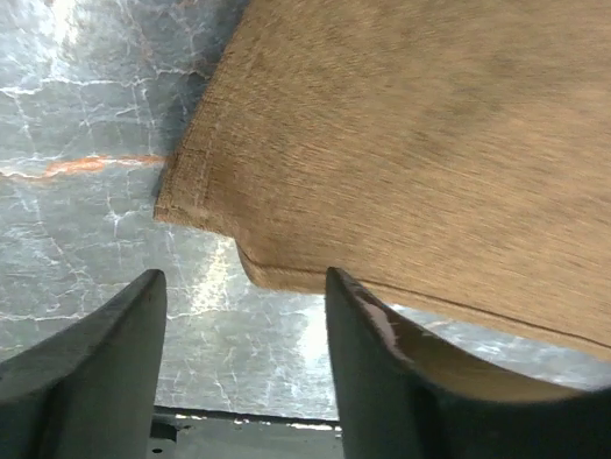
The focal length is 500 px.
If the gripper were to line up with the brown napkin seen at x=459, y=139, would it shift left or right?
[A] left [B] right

B

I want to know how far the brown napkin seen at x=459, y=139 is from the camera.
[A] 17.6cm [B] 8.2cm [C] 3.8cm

A

